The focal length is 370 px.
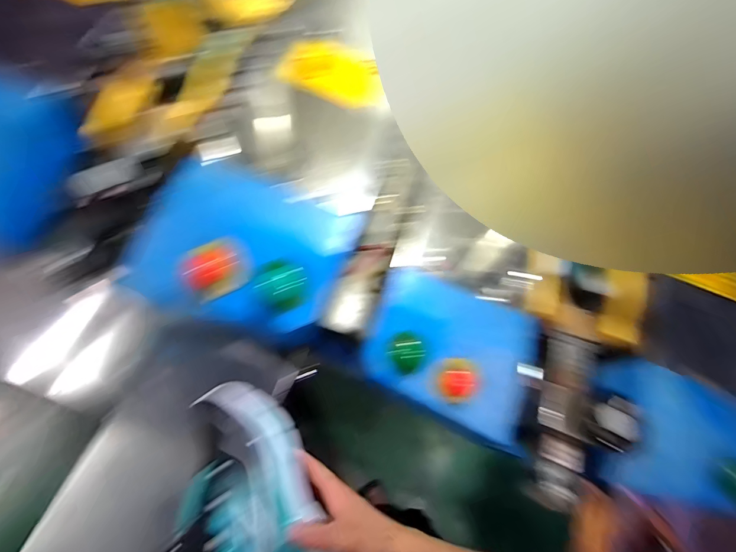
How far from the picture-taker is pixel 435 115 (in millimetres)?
698

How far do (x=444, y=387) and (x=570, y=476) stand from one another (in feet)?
0.645

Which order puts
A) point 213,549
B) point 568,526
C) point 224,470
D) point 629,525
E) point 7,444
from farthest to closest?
point 568,526, point 629,525, point 7,444, point 224,470, point 213,549

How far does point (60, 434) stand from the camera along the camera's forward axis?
103.0 cm

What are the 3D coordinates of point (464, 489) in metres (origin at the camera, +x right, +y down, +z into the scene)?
(0.364, 0.806, 1.379)

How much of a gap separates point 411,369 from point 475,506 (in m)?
1.192

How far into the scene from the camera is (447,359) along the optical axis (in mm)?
482

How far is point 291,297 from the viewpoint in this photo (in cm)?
41.2

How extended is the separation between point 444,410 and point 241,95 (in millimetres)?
504

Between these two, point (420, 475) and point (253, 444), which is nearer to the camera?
point (253, 444)

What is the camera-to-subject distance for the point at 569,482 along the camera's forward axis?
0.471m

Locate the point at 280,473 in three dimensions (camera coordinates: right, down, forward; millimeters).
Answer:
(-94, 212, 394)

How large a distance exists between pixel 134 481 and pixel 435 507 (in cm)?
109.6

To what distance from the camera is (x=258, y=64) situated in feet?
1.663

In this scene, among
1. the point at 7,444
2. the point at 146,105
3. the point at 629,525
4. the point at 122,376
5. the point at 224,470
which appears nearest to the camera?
the point at 224,470

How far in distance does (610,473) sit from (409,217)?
44.9 cm

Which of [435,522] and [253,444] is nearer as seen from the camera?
[253,444]

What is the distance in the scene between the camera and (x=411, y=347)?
0.481 meters

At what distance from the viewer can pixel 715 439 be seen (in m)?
0.499

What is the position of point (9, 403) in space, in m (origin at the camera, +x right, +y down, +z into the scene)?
(-0.915, 0.326, 0.936)

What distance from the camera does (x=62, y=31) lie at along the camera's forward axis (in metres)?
0.646

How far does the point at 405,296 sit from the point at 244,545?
32.4 centimetres

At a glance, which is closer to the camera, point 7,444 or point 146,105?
point 146,105
